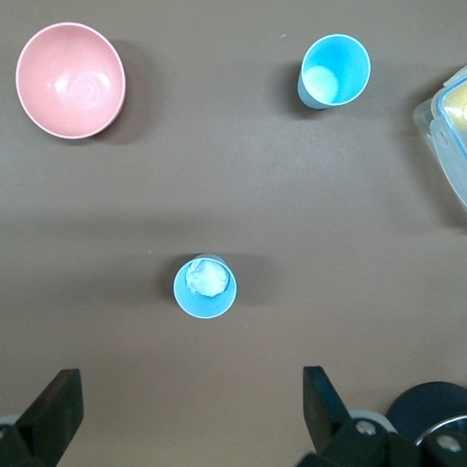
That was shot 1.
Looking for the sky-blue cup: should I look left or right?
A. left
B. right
B. right
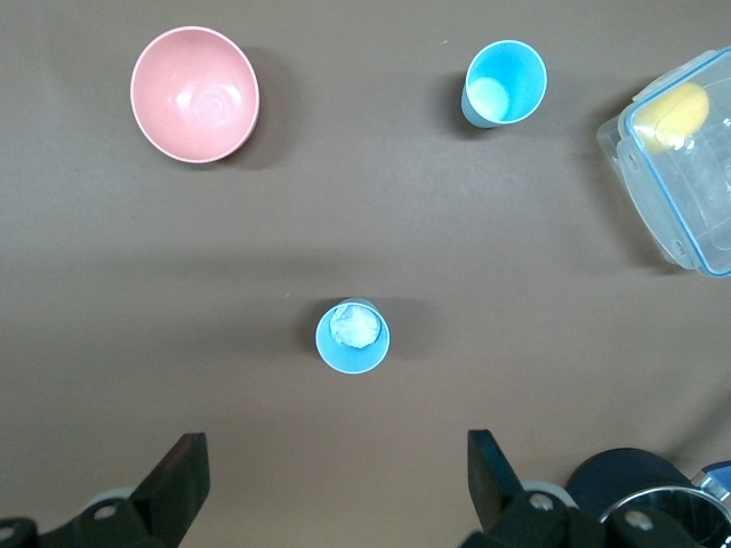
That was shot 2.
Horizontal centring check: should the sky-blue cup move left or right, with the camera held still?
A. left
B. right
A. left
